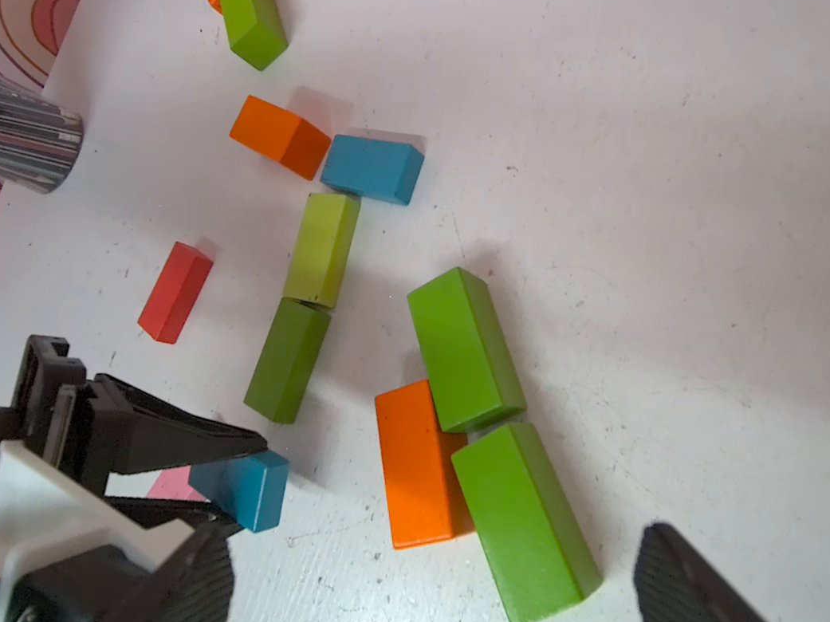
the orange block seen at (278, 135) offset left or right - Left 102 millimeters.
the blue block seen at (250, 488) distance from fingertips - 197 millimeters.
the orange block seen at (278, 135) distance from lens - 330 millimeters.
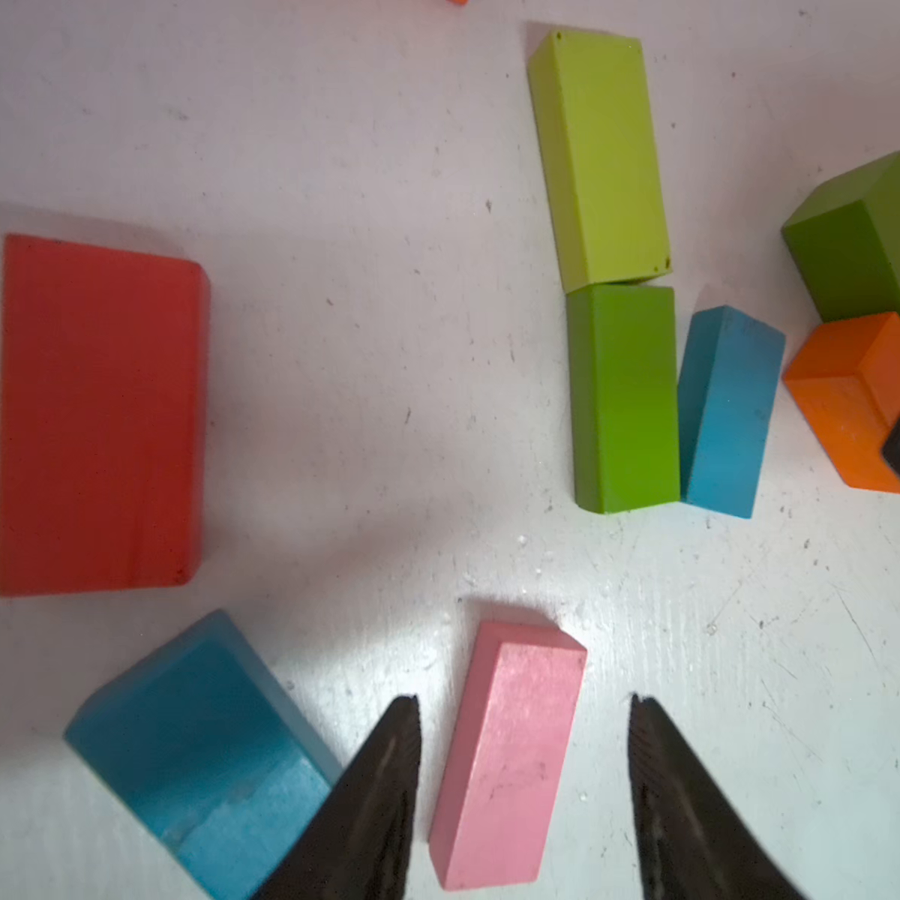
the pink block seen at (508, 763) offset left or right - Left 3 millimeters.
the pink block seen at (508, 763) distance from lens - 132 millimeters.
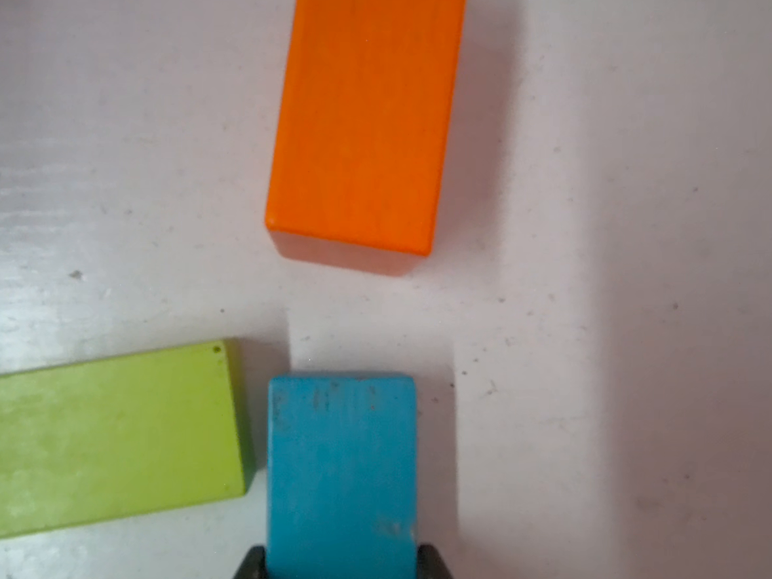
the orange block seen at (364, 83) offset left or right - Right 2 millimeters.
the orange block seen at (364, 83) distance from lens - 76 millimeters.
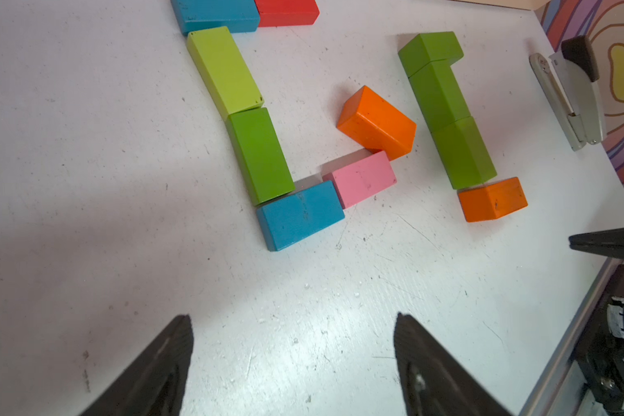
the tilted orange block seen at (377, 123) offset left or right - Right 69 millimeters.
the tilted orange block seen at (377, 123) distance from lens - 222 millimeters.
